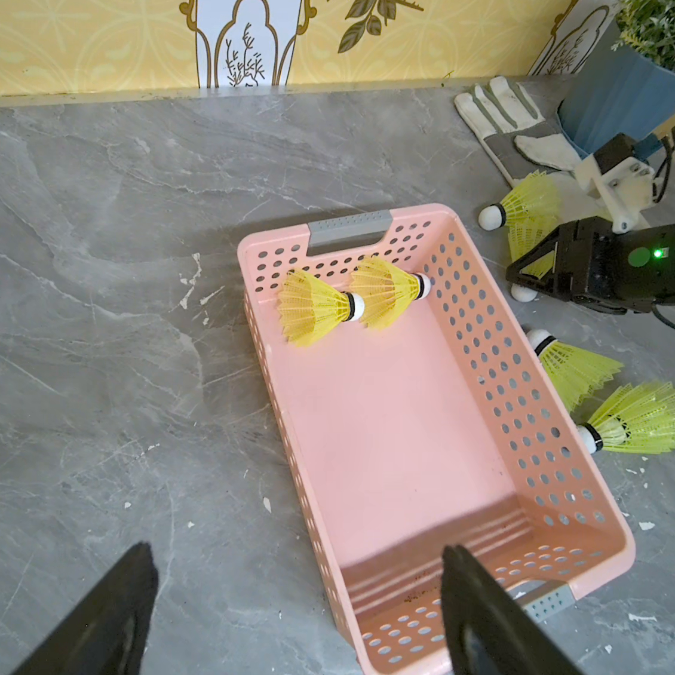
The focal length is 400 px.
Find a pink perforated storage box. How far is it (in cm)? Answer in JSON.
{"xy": [433, 447], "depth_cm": 36.3}
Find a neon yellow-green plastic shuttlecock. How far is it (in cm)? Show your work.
Pixel: (389, 288)
Edge pixels: (364, 260), (404, 310)
Apparent size = √((404 − 364)² + (310 − 260)²) = 64 px
Physical size ≈ 6.0 cm
Depth = focal length × physical size / apparent size = 400 × 6.0 / 64 = 37.5 cm
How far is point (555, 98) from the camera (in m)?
0.629
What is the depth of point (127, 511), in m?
0.302
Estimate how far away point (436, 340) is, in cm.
40.9
